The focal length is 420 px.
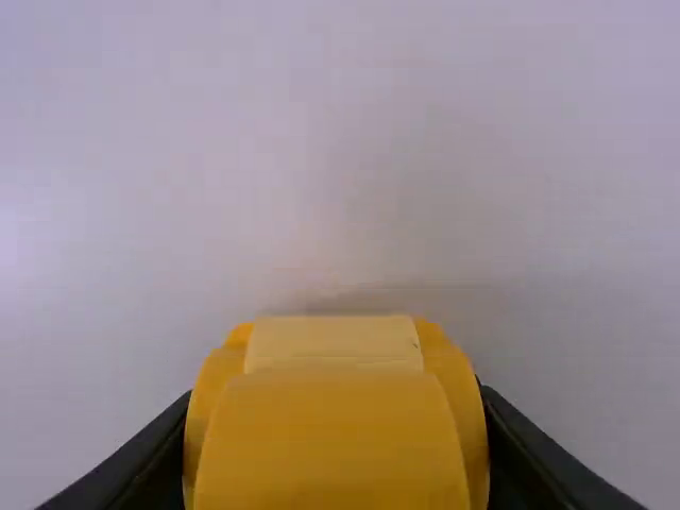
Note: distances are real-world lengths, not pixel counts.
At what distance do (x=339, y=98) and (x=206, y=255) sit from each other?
0.05m

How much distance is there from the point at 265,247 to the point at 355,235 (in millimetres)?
24

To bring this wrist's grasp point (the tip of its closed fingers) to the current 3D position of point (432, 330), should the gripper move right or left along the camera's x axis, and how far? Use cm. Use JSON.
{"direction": "right", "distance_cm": 2.0}

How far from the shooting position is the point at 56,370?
0.12 m

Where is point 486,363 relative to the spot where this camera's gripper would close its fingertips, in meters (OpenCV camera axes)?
(0.038, -0.007, 0.015)

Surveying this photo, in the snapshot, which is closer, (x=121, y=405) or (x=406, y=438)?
(x=406, y=438)

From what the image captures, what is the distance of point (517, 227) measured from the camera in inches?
4.07

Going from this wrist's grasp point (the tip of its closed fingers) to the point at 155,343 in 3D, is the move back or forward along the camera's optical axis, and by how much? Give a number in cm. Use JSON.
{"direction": "forward", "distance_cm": 1.9}

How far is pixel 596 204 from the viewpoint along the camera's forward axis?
0.10 metres

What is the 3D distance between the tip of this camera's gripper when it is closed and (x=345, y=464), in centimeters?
3.5

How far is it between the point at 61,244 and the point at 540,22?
0.435 ft

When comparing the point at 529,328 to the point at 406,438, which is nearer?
the point at 406,438

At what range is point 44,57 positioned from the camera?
104 millimetres

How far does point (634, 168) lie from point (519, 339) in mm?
50

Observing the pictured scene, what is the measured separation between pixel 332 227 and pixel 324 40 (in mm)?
45

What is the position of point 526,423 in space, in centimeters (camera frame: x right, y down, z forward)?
(3.3, 2.9, 7.4)

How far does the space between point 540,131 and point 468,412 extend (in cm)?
6.8

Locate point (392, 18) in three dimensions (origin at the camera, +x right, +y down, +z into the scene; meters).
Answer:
(0.012, -0.057, 0.097)

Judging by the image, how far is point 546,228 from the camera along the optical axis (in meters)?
0.10

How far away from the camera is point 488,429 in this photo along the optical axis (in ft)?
0.25

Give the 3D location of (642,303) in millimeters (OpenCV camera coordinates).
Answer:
(76, 11, 105)

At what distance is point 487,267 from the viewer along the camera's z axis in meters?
0.10

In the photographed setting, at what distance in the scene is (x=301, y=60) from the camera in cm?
10.0

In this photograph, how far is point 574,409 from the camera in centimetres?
11.0
